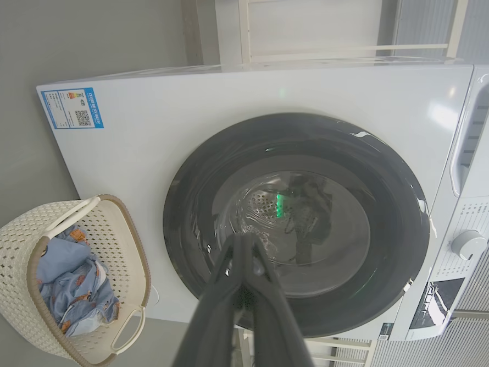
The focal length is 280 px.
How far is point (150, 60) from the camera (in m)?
0.853
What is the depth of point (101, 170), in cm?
51.6
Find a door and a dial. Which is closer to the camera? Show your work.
Door: pixel (195, 220), depth ≈ 50.7 cm
Dial: pixel (467, 244), depth ≈ 46.0 cm
Comparison: 46.0 < 50.7
Closer: dial
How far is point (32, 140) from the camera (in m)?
0.474
